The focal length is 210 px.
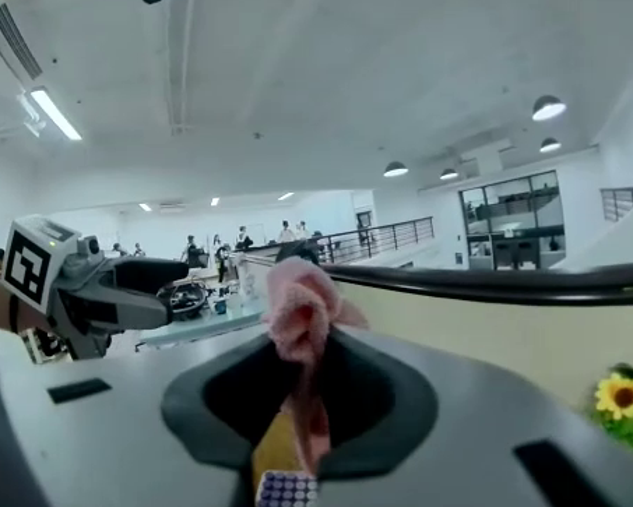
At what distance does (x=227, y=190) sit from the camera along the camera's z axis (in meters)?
3.71

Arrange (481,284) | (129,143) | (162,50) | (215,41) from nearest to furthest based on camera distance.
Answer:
1. (481,284)
2. (162,50)
3. (215,41)
4. (129,143)

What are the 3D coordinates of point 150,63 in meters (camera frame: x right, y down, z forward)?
(-1.974, -2.148, 1.438)

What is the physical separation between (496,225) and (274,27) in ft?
22.30

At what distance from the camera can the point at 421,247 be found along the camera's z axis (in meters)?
6.11

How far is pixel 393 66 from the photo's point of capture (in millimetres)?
2294

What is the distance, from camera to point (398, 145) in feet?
15.14

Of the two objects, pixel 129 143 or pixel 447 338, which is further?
pixel 129 143

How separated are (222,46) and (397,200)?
552.1 cm

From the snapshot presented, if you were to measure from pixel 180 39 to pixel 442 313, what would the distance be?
118.39 inches

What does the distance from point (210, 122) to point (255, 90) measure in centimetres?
115.6

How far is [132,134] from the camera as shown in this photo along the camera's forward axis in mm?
2591

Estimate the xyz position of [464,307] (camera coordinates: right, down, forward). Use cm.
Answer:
(30.1, 12.0, 38.9)

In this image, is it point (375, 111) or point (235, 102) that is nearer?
point (235, 102)

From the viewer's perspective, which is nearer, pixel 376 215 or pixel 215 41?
pixel 215 41

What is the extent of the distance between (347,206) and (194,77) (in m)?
4.70

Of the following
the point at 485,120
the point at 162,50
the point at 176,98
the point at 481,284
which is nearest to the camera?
the point at 481,284

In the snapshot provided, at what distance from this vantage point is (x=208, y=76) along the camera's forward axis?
2.06 metres

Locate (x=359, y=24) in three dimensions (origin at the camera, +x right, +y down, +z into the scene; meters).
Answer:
(0.561, -2.662, 1.601)

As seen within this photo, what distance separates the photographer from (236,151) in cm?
350.2

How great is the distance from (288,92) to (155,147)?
2604mm

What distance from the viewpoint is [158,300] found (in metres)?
0.16

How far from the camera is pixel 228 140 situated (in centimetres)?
336.8
